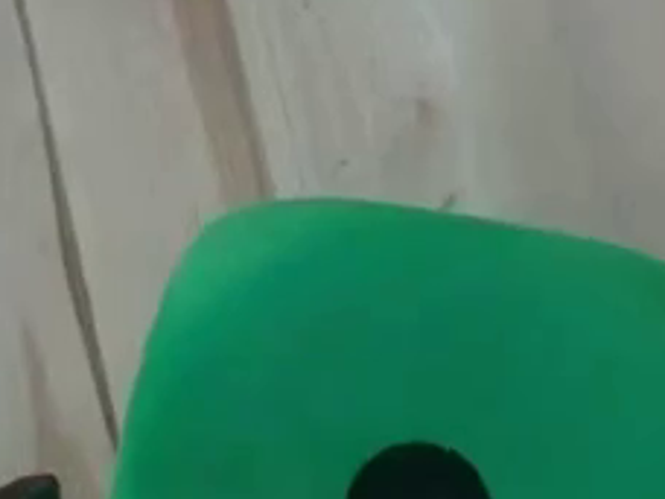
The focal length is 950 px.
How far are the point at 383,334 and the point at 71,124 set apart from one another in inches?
4.64

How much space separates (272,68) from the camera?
0.203 m

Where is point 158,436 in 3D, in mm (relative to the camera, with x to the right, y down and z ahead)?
(-21, 23, 113)

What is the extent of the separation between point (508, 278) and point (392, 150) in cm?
9.0

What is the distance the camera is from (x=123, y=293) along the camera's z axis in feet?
0.647

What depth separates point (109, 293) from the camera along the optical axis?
0.648ft

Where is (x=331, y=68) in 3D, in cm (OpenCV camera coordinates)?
(0.0, -3.7, 20.2)

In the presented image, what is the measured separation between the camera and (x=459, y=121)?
198 millimetres

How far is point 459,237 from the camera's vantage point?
11.5cm

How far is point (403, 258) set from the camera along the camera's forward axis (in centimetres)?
11.4

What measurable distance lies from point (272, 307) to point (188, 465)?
2.2cm

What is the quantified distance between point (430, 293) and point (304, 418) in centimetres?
2.1

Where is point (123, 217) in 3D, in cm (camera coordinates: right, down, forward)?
(-4.4, -0.6, 20.0)

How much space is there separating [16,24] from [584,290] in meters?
0.149

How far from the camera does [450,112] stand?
19.8 centimetres

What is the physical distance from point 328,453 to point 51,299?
0.352ft

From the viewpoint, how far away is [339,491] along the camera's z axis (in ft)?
0.357

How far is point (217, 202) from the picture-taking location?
0.653 feet
